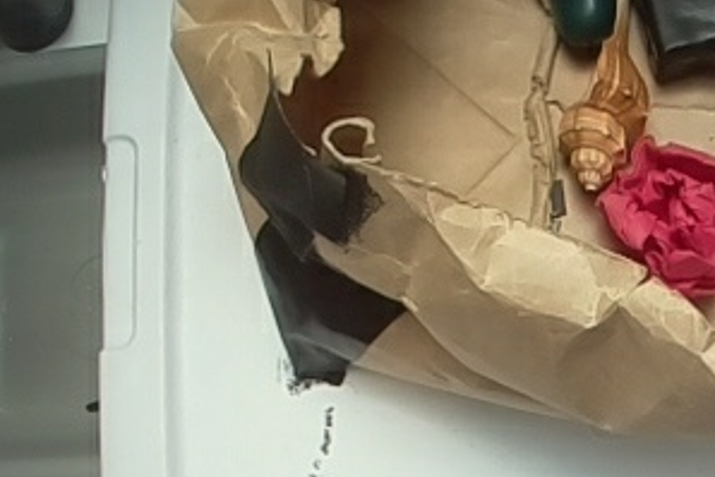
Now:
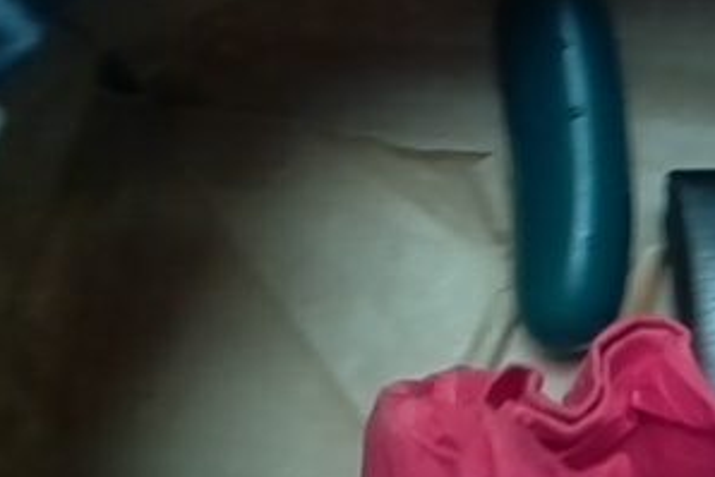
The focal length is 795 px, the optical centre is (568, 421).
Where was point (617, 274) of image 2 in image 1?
[610, 2]
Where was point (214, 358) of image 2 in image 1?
[392, 95]
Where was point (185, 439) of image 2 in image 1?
[384, 141]
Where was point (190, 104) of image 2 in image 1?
out of view
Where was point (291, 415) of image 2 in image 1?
[442, 117]
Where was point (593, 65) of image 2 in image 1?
out of view
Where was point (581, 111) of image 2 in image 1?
out of view
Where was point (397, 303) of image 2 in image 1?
[490, 47]
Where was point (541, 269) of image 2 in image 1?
[570, 1]
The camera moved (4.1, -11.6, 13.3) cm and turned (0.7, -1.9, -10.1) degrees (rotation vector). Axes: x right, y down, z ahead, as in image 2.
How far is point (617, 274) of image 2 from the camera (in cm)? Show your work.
Match in image 1: (610, 2)
Lens distortion: too large to triangulate
Depth by eye ~ 14.8 cm
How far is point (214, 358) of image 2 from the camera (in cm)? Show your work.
Match in image 1: (392, 95)
Lens distortion: small
With the camera's turn undone = (392, 95) rotated by (-0.7, 1.9, 10.1) degrees = (478, 85)
Disparity in y = 85 - 358 = -273 px
Pixels from centre = 85 - 421 = -336 px
Depth = (focal length * move down - pixels from centre * move ahead) / disparity = (795 * (-11.6) - (-336) * 13.3) / (-273) = (-9222 - (-4468.8)) / (-273) = -4753.2 / (-273) = 17.4 cm
